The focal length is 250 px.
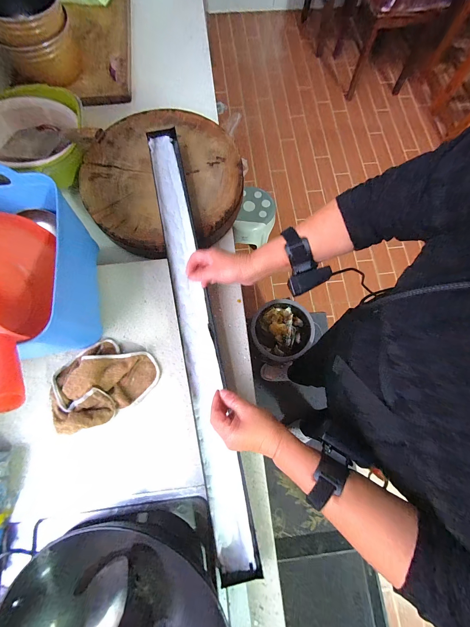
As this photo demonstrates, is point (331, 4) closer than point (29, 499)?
No

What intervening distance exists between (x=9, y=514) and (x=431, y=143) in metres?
2.618

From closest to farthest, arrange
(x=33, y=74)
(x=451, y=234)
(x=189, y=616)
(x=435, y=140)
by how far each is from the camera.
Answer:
(x=451, y=234) < (x=189, y=616) < (x=33, y=74) < (x=435, y=140)

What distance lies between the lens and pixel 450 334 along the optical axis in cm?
20.5

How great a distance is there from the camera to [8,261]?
0.444 metres

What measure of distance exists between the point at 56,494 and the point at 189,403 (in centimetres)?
29.4

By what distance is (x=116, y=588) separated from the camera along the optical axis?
45.5 centimetres

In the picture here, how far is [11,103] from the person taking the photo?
2.127 ft

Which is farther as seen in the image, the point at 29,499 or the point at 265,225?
the point at 265,225

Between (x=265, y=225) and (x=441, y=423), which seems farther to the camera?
(x=265, y=225)

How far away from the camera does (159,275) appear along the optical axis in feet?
1.838

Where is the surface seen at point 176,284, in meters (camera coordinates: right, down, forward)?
(-0.127, -0.064, 0.548)

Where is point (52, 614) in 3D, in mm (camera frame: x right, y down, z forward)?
(-308, 508, 429)

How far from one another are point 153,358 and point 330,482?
1.208ft

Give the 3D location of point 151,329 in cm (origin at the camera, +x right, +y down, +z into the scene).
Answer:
(-17.6, 3.4, 53.6)

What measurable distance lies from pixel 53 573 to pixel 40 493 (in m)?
0.127

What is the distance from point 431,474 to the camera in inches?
8.86

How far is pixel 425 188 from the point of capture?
24.4 cm

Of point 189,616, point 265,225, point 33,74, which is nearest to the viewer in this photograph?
point 189,616

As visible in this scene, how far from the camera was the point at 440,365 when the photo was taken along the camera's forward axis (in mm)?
215

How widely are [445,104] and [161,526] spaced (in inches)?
103.09

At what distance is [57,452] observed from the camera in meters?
0.508

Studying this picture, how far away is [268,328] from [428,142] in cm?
179.0
